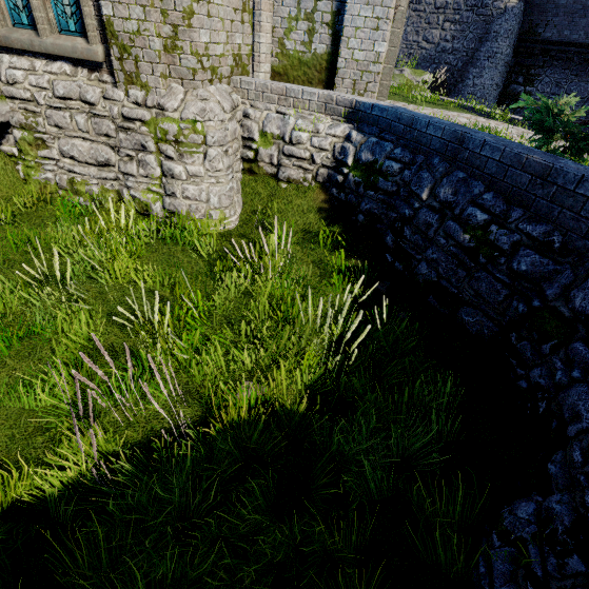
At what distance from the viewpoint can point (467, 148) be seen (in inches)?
192

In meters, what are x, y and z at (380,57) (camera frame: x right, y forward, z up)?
(1.93, 7.65, 5.25)

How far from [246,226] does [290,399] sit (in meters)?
4.54

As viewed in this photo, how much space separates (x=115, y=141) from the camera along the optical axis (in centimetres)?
690

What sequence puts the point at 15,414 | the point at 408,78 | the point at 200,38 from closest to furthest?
the point at 15,414
the point at 200,38
the point at 408,78

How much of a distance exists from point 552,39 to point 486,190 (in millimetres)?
24944

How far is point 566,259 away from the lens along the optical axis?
3723mm

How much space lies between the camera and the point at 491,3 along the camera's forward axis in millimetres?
21293

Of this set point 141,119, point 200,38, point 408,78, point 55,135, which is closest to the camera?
point 200,38

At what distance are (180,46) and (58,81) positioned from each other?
256 cm

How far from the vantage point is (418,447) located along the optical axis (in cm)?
344

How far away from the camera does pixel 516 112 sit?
77.3 ft

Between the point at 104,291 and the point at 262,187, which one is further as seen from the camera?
the point at 262,187

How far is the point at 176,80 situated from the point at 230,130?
47.1 inches

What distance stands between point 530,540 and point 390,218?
4.82 meters

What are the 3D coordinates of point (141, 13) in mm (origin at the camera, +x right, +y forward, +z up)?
(-2481, 5731, 4568)

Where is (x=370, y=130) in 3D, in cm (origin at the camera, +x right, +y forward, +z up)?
(146, 653, 312)

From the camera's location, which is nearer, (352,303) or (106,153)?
(352,303)

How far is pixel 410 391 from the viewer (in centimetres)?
411

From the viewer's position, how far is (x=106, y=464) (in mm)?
3262

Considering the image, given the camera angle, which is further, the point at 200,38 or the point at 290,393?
the point at 200,38

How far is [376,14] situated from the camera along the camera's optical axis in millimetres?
7269

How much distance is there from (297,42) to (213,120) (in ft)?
11.3
